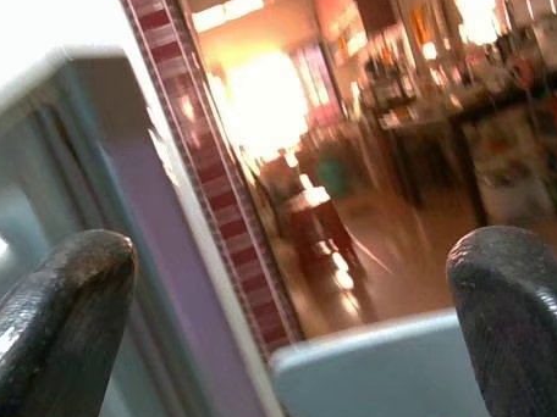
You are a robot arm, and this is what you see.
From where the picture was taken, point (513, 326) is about 0.076 m away.
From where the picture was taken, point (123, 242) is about 0.096 m away.
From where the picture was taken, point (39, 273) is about 0.076 m away.
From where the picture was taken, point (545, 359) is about 0.068 m away.
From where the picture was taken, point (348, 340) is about 0.705 m away.
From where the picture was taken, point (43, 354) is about 0.061 m away.
